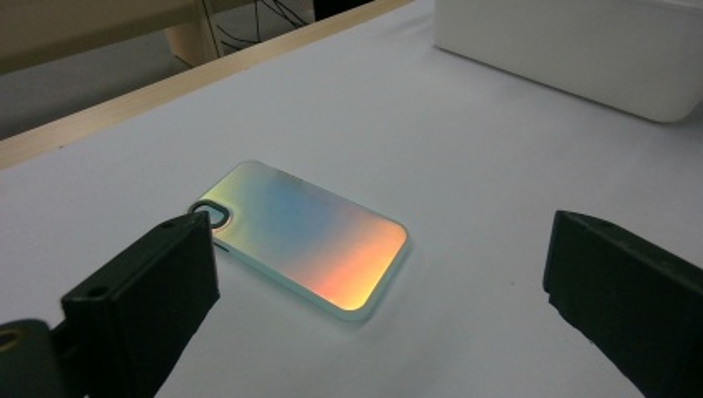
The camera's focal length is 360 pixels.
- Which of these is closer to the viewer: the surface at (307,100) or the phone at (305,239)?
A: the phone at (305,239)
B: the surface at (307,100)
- A
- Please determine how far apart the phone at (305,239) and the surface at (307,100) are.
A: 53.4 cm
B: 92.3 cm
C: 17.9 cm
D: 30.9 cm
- C
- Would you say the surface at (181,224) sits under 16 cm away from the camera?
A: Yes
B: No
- A
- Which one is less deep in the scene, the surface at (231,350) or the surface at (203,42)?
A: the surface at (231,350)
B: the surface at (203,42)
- A
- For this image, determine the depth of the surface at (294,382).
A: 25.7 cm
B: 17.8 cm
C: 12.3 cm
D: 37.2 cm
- B
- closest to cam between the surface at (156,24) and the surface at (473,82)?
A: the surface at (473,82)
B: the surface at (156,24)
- A
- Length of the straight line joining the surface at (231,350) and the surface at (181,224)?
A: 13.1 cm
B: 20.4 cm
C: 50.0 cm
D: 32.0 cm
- A
